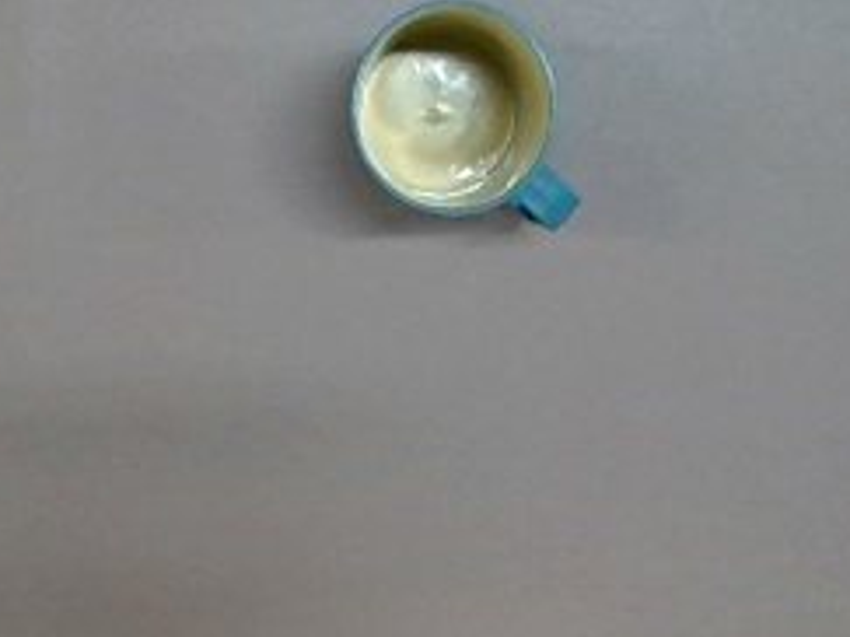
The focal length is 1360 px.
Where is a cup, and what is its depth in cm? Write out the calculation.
Pixel: (456, 96)
Endpoints: (433, 5), (475, 211)
Size in pixels = sqrt((475 - 433)^2 + (211 - 5)^2) = 210 px
True size: about 9.1 cm
Distance = focal length * true size / size in pixels = 1360 * 9.1 / 210 = 58.9 cm
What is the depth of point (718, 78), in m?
0.615
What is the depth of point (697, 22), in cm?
61.0
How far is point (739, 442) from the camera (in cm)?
65.1
